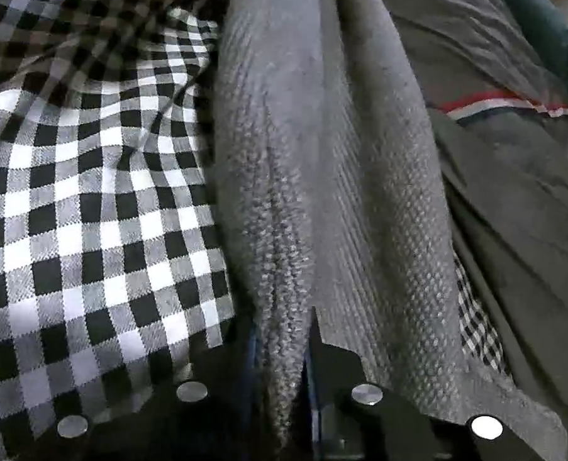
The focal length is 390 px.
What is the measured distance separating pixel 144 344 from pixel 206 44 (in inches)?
4.68

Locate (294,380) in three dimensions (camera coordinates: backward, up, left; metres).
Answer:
(-0.095, -0.039, -0.003)

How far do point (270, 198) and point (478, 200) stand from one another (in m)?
0.226

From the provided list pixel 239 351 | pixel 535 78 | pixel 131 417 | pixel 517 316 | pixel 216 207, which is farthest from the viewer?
pixel 535 78

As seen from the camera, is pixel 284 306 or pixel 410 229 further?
pixel 410 229

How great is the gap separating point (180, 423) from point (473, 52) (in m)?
0.386

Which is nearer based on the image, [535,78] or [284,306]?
[284,306]

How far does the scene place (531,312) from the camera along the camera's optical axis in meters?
0.263

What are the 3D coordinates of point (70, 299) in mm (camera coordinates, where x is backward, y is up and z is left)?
(-78, -16, 49)

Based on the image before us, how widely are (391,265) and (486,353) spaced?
6.90 inches

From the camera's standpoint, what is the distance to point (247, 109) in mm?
117

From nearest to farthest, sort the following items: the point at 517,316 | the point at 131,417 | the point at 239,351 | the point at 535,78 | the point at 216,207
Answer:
the point at 131,417, the point at 239,351, the point at 216,207, the point at 517,316, the point at 535,78

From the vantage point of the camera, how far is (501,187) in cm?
27.9

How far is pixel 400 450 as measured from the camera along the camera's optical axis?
0.062 meters

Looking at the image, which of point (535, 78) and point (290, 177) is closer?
point (290, 177)

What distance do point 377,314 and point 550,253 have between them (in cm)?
23.8

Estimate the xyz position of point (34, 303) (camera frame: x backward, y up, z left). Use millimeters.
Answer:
(-71, -16, 54)

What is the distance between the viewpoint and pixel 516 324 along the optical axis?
265mm

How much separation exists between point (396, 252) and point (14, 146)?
12.3 centimetres

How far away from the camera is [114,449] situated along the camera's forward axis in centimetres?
6.1

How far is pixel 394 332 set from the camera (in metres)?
0.125

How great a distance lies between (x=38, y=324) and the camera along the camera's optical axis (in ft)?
0.230

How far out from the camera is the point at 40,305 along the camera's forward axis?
72 millimetres
